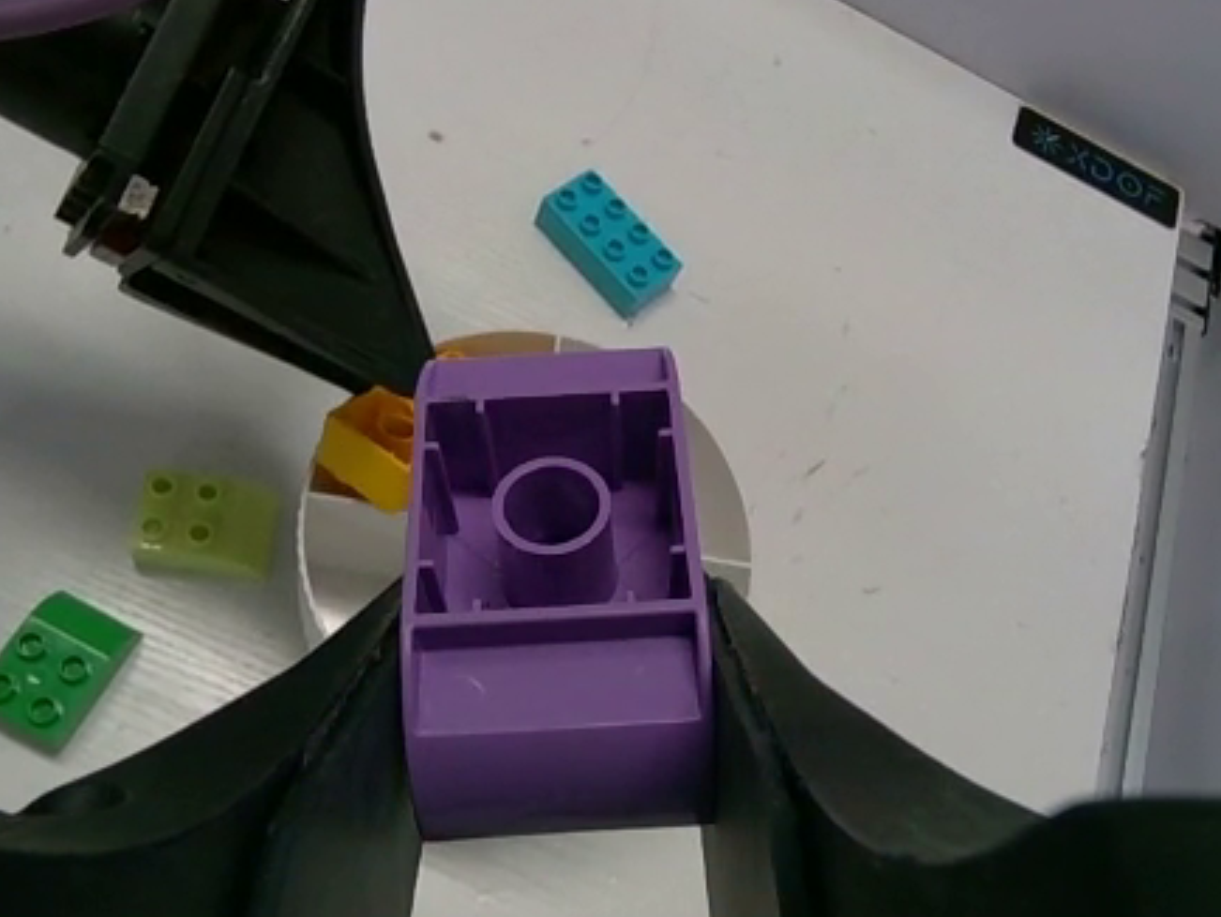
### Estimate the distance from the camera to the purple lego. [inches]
Approximately 4.6 in.

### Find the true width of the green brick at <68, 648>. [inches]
Approximately 1.3 in.

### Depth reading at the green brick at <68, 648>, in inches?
Approximately 14.7 in.

